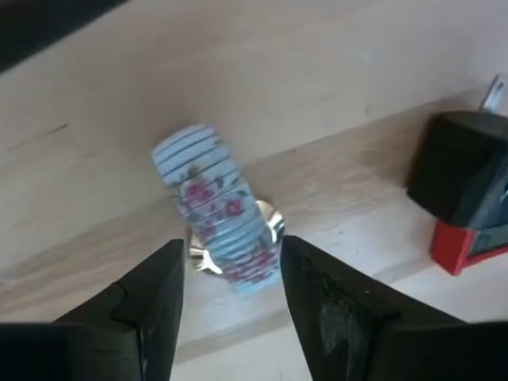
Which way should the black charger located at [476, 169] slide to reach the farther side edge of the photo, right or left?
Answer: left
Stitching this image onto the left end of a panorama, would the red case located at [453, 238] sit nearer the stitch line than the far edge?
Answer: yes
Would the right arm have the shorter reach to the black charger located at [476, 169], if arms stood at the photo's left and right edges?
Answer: yes
